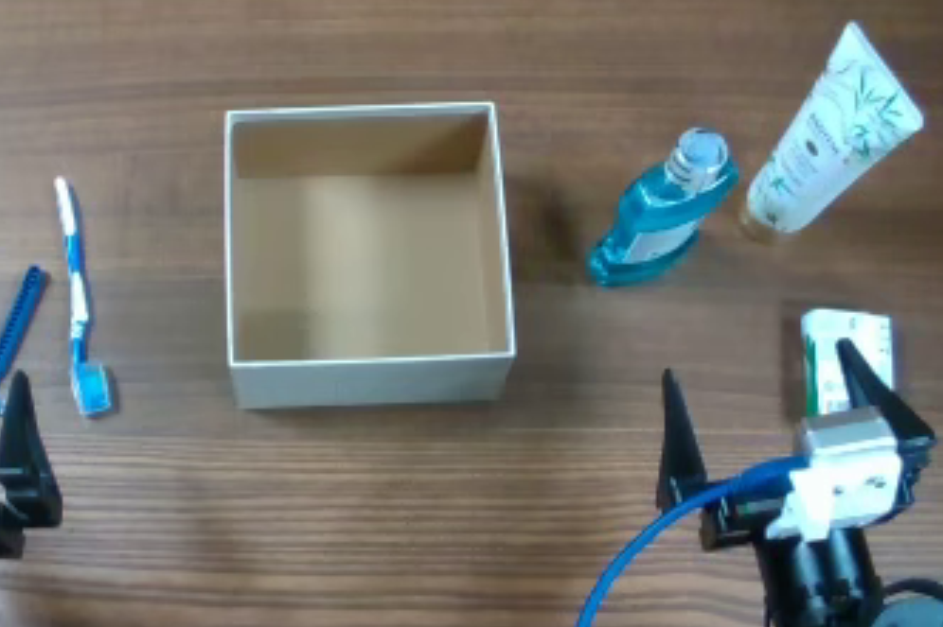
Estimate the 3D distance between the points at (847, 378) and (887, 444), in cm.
5.1
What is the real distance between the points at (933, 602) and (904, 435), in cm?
11.6
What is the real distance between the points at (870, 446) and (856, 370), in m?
0.045
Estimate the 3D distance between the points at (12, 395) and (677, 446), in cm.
36.9
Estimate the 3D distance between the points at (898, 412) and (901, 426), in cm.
0.9
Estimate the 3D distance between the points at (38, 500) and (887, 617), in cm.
43.1
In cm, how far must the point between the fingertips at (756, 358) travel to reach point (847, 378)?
5.2
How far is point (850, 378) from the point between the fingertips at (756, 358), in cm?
5.3
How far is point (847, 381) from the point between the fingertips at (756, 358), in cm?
5.3
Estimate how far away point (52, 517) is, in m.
0.736
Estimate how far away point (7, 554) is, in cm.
73.1
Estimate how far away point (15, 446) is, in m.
0.701
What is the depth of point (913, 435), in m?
0.683
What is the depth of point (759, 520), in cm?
68.0
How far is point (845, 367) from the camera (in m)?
0.739
